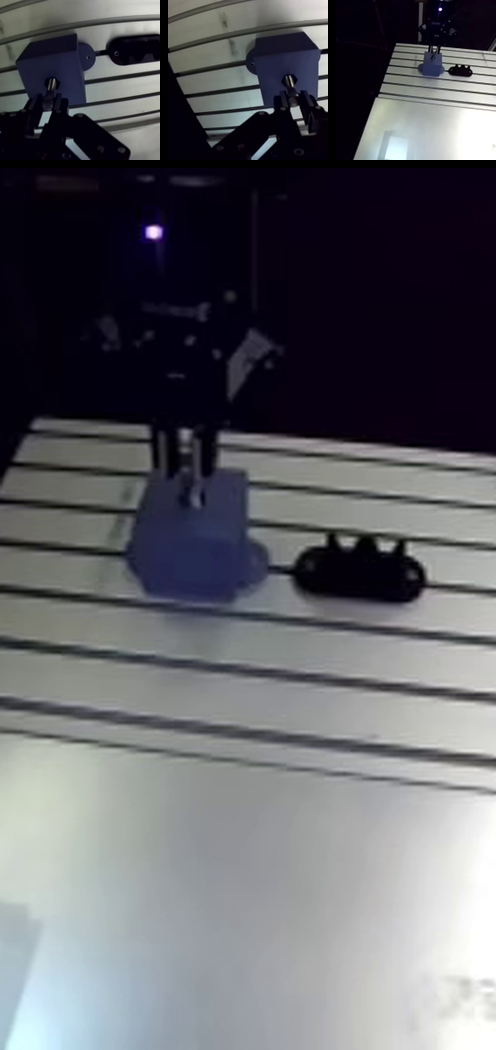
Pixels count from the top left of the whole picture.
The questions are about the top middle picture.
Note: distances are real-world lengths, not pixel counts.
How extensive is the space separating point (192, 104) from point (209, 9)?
19.4cm

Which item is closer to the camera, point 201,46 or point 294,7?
point 294,7

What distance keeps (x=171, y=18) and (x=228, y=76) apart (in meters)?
0.142

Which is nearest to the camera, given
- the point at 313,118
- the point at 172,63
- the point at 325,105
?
the point at 313,118

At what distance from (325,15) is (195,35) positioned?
20.2 centimetres

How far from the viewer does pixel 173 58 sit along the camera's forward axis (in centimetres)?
27.0

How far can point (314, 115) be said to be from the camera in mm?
121

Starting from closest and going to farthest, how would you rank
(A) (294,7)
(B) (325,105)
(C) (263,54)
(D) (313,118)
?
(D) (313,118), (C) (263,54), (A) (294,7), (B) (325,105)

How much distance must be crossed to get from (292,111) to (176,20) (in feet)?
0.899

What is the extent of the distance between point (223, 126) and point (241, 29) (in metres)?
0.225

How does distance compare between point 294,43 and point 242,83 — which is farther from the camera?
point 242,83

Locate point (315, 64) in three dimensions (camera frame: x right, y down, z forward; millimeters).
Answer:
(79, -18, 179)

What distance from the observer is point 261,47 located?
8.05 inches

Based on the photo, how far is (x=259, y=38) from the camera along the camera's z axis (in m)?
0.240

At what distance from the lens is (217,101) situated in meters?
0.316

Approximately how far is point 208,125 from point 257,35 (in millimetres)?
230

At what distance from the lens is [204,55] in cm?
26.3

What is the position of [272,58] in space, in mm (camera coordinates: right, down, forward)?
(28, -24, 180)

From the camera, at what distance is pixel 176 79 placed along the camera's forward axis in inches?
11.58

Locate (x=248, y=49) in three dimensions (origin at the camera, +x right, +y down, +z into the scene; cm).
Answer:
(0.0, -4.8, 25.1)

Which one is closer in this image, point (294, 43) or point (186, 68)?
point (294, 43)

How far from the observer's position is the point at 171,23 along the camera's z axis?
23.6cm

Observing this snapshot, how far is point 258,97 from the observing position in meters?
0.302
